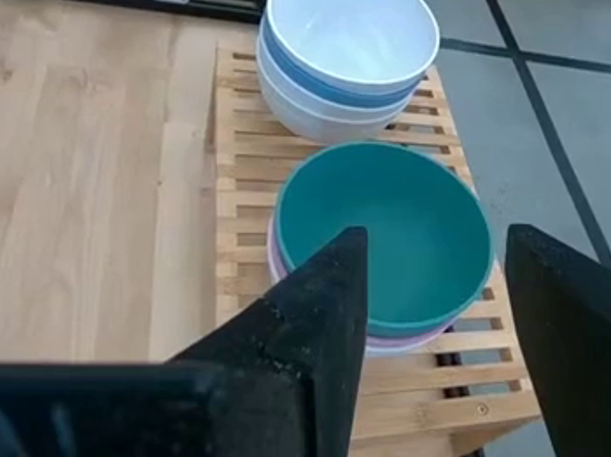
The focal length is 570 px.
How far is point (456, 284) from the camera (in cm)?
38.0
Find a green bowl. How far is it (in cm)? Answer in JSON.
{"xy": [372, 184], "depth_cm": 43.6}
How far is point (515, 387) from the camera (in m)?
0.463
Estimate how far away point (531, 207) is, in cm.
202.6
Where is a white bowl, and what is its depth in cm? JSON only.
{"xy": [352, 23], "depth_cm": 54.2}
